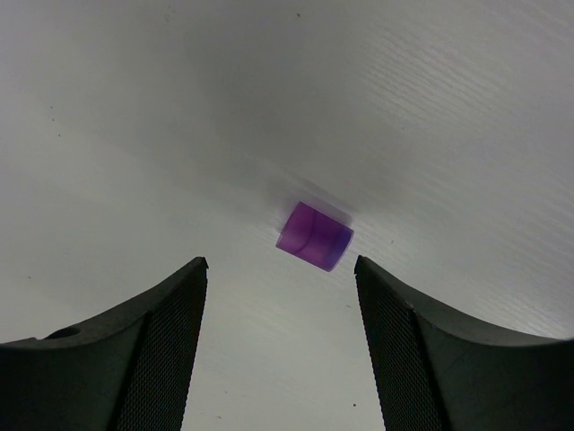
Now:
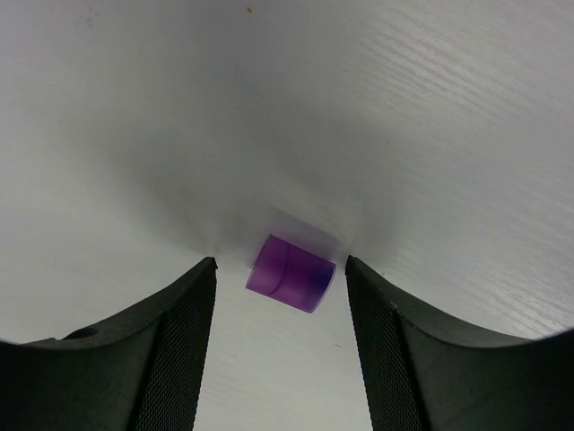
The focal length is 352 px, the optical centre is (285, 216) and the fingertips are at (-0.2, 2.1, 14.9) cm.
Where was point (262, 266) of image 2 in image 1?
[291, 228]
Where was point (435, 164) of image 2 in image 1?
[442, 149]
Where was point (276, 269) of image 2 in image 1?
[303, 231]
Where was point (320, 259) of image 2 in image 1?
[340, 225]
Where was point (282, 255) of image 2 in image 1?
[309, 219]
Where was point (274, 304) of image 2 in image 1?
[299, 262]
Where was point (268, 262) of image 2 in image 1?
[296, 226]
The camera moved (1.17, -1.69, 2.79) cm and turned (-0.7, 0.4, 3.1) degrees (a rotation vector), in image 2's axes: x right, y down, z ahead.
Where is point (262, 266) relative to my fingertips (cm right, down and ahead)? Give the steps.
In image 1: (291, 228)
Lens distortion: small
With the camera's turn undone = (291, 228) rotated by (0.7, -0.4, -3.1) degrees = (289, 223)
Disparity in y = 223 - 266 = -43 px
Pixels from centre = 223 - 216 = 7 px
Depth = (focal length · move down - pixels from centre · move ahead) / disparity = (352 · (-1.69) - 7 · 2.79) / (-43) = (-594.88 - 19.53) / (-43) = -614.41 / (-43) = 14.3 cm
Right of the camera = (x - centre x) · depth / focal length = (262 - 285) · 14.3 / 352 = -0.9 cm
Down from the camera = (y - centre y) · depth / focal length = (266 - 216) · 14.3 / 352 = 2.0 cm
Offset = (right, down, depth) - fingertips = (-0.9, 2.0, 14.3) - (-0.2, 2.1, 14.9) = (-0.7, -0.1, -0.6) cm
Between the fingers? yes
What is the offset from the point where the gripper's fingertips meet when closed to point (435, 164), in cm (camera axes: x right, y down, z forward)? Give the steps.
In image 1: (442, 149)
Lens distortion: small
With the camera's turn undone = (442, 149) rotated by (0.7, -0.4, -3.1) degrees = (435, 136)
Disparity in y = 136 - 164 = -28 px
Pixels from centre = 136 - 216 = -80 px
Depth = (focal length · move down - pixels from centre · move ahead) / disparity = (352 · (-1.69) - (-80) · 2.79) / (-28) = (-594.88 - (-223.2)) / (-28) = -371.68 / (-28) = 13.3 cm
Right of the camera = (x - centre x) · depth / focal length = (435 - 285) · 13.3 / 352 = 5.7 cm
Down from the camera = (y - centre y) · depth / focal length = (164 - 216) · 13.3 / 352 = -2.0 cm
Offset = (right, down, depth) - fingertips = (5.7, -2.0, 13.3) - (-0.2, 2.1, 14.9) = (5.9, -4.1, -1.6) cm
Between the fingers? no
